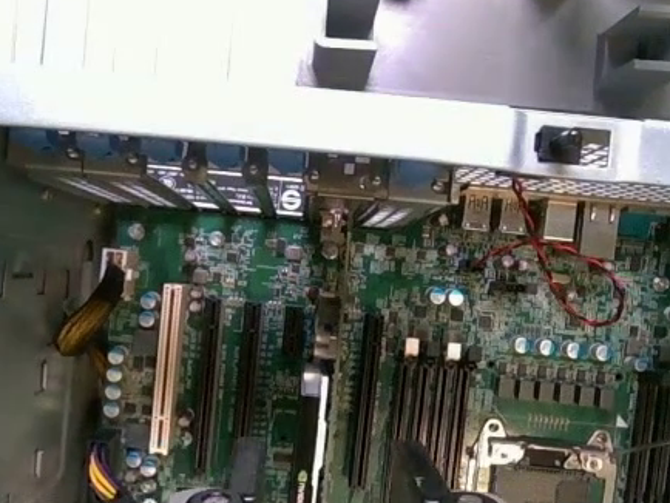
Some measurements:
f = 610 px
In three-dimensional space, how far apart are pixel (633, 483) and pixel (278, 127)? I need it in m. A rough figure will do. 0.27
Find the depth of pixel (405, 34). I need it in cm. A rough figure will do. 34
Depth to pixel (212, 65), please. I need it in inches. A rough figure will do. 13
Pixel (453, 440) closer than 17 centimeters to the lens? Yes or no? no
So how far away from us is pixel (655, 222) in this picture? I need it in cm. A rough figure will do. 32
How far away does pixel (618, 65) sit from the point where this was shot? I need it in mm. 332
